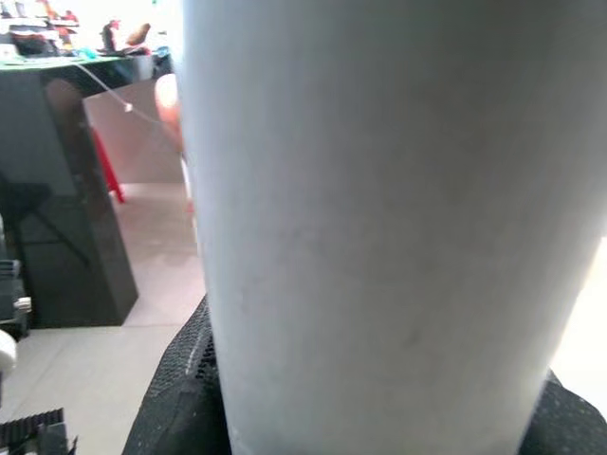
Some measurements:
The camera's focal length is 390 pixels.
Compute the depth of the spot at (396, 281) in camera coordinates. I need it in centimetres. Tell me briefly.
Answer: It's 6.2 cm away.
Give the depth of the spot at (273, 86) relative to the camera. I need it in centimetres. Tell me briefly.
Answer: 5.8 cm, roughly.
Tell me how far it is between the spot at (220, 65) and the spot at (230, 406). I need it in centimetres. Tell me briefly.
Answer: ~5.7 cm
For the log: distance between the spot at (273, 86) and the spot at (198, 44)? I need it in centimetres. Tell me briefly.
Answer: Somewhere around 1.5 cm.
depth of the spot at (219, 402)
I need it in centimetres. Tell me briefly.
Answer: That's 6.4 cm.
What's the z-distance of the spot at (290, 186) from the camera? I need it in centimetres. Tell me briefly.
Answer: About 6.1 cm from the camera.
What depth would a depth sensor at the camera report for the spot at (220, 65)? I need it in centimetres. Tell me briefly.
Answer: The depth is 6.0 cm.
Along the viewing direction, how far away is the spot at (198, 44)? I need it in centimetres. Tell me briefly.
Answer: 6.2 cm from the camera.
